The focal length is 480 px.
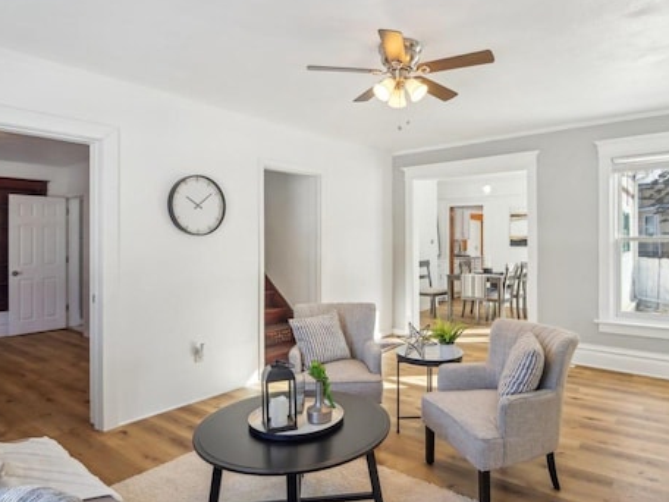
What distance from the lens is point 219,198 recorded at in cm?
431

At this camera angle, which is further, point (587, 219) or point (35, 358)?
point (35, 358)

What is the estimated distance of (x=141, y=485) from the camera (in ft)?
9.13

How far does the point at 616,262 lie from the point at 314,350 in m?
3.25

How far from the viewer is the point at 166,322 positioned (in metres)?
3.99

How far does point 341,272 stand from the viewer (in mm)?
5676

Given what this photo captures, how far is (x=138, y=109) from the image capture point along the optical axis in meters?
3.77

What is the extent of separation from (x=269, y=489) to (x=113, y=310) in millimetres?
1810

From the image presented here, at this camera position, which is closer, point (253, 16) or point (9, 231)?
point (253, 16)

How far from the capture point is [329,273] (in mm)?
5518

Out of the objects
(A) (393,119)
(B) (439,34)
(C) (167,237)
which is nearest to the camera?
(B) (439,34)

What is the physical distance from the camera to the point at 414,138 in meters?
5.61

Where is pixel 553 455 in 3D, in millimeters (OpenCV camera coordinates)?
(1248, 1159, 2654)

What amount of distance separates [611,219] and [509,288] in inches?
132

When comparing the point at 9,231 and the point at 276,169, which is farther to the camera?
the point at 9,231

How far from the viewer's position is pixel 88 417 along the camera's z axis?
152 inches

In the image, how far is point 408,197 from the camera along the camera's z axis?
634 centimetres

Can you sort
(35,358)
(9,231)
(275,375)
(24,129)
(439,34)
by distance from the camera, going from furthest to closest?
(9,231) > (35,358) > (24,129) > (439,34) > (275,375)

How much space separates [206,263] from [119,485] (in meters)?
1.90

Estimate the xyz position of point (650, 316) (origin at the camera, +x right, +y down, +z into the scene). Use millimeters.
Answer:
(3119, 642, 4496)

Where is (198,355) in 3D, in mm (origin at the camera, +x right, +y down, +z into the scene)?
(-1155, 896, 4217)

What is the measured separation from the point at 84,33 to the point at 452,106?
2864 mm

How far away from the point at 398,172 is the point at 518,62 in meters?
3.31
